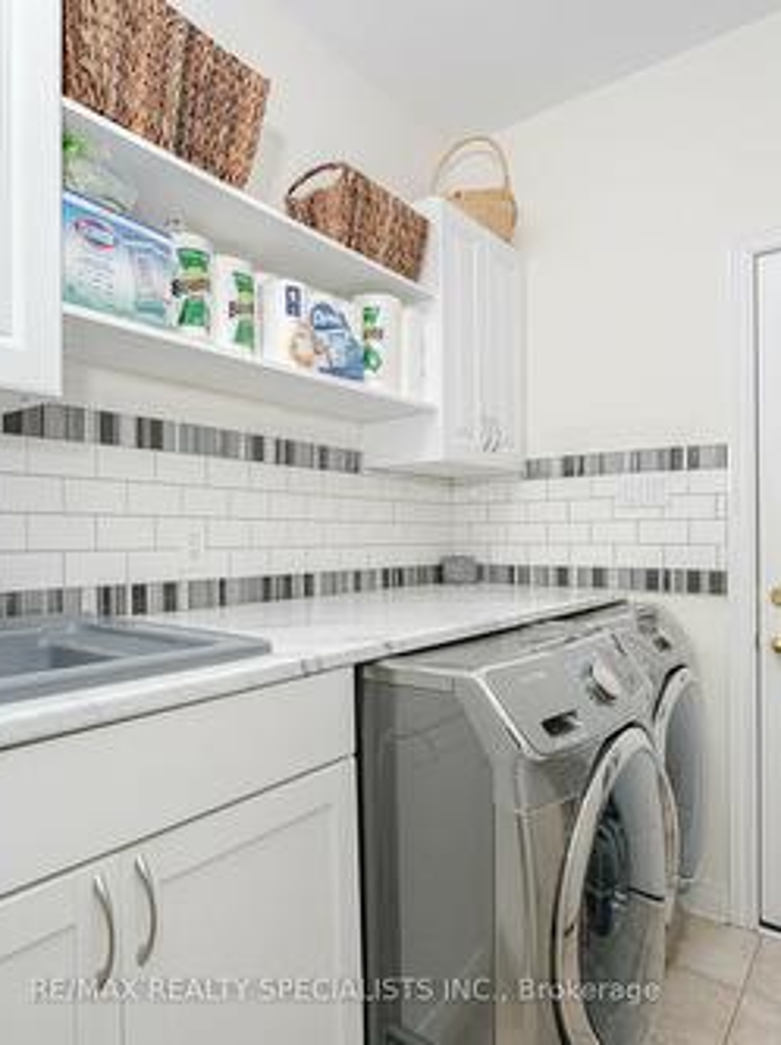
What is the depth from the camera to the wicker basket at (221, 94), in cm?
152.4
